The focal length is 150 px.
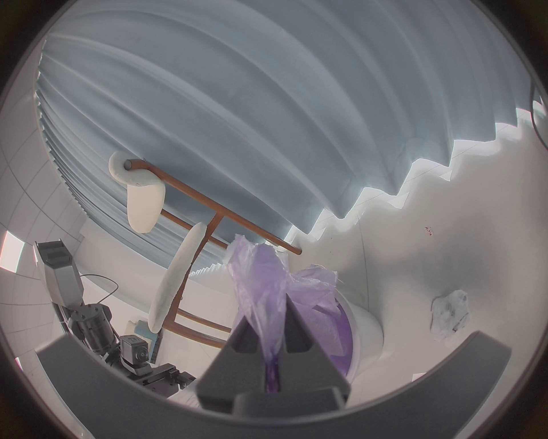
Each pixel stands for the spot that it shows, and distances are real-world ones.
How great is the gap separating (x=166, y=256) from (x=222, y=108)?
208.3cm

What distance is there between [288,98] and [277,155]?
0.158 meters

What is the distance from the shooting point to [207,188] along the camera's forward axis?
0.614 metres

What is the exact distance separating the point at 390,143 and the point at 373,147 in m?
0.077

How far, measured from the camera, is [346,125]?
0.327 metres

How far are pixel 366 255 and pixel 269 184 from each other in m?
0.421

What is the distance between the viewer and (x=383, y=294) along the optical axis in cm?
31.7

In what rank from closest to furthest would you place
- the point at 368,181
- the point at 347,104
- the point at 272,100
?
the point at 347,104, the point at 272,100, the point at 368,181

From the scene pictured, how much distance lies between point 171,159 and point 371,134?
2.356ft

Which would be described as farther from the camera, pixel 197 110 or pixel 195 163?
pixel 195 163

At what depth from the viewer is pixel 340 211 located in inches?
20.96

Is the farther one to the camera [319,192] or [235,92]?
[319,192]

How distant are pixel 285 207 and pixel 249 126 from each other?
1.121ft

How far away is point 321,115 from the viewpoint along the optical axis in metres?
0.342

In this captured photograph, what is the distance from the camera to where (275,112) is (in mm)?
347

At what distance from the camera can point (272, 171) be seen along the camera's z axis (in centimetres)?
53.3

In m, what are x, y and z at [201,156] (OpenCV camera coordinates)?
(-0.241, -0.207, 0.444)

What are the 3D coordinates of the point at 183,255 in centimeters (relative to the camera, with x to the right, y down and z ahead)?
(-24.5, 10.0, 35.5)

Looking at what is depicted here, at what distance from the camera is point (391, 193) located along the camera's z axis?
0.416 meters

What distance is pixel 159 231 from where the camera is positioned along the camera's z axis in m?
1.066

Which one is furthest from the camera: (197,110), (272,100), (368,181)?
(368,181)

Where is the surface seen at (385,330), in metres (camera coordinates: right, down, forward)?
(0.278, 0.280, 0.256)

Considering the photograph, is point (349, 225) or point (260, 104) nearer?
point (260, 104)
